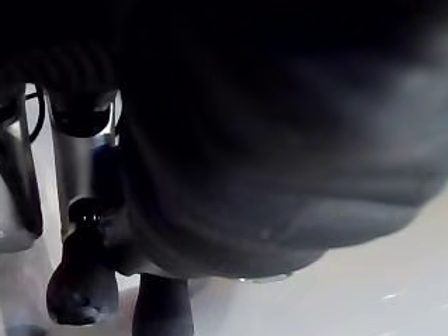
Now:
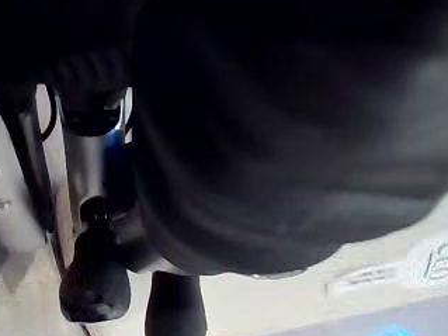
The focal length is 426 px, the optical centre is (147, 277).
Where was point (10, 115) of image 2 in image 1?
on the gripper
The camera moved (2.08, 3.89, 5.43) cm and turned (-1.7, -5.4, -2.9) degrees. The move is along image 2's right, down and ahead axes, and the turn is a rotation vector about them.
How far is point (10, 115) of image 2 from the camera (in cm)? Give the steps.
In image 1: it moves with the camera, so can't triangulate
Depth by eye ≈ 8.8 cm
